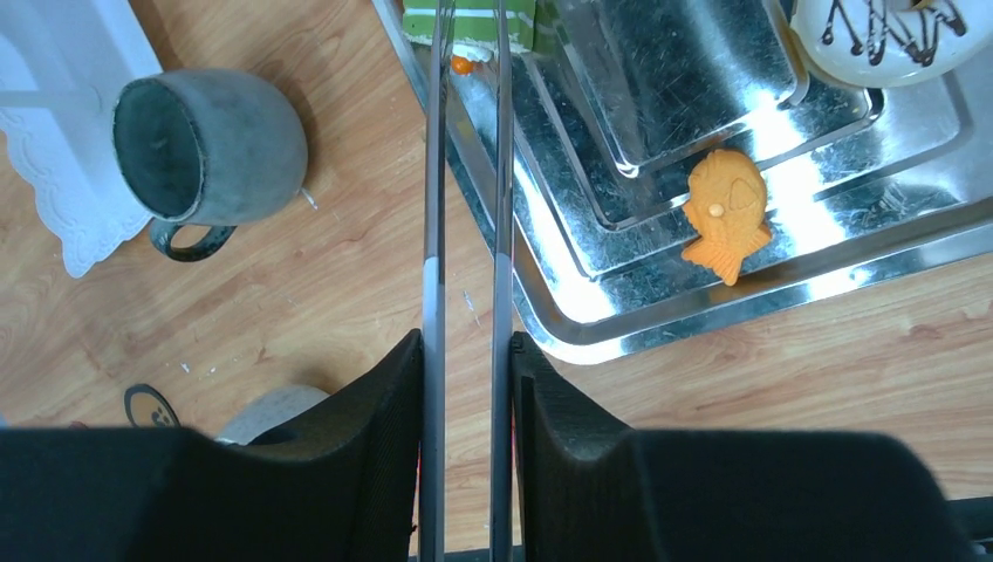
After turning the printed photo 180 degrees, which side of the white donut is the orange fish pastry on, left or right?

Right

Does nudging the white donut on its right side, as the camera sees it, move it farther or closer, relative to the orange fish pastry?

Closer

